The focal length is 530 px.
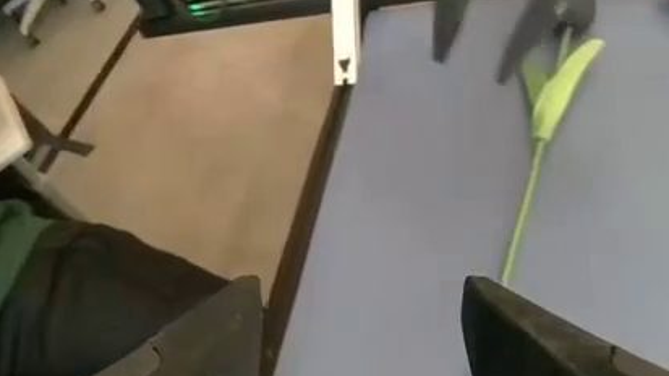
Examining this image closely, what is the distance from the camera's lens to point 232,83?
191.3 centimetres

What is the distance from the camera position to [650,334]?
0.265 m

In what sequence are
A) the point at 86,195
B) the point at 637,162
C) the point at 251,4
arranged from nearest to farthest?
the point at 637,162 → the point at 251,4 → the point at 86,195

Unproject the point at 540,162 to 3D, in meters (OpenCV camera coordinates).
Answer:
(0.133, -0.016, 0.346)

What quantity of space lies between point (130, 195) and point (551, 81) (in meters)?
1.579

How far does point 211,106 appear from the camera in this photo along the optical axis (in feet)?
6.134

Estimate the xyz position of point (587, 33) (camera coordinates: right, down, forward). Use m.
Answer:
(0.189, -0.116, 0.405)

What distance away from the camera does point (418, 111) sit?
0.406 metres

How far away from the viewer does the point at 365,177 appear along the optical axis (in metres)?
0.382

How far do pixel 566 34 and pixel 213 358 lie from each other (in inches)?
15.78

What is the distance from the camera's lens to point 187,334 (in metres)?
0.075

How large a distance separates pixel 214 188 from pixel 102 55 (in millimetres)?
1190

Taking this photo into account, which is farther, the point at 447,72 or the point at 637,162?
the point at 447,72

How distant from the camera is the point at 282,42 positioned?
196.7 centimetres

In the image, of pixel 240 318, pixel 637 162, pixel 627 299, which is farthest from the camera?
pixel 637 162

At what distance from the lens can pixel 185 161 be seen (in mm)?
1727

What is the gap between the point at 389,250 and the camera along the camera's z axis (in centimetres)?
33.8

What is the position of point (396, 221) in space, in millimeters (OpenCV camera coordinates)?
(41, 22, 350)

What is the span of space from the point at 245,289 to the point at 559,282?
245mm

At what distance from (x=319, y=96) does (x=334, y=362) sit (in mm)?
234

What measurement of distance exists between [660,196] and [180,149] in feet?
5.375

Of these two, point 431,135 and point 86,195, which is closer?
point 431,135

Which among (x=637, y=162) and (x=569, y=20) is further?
(x=569, y=20)
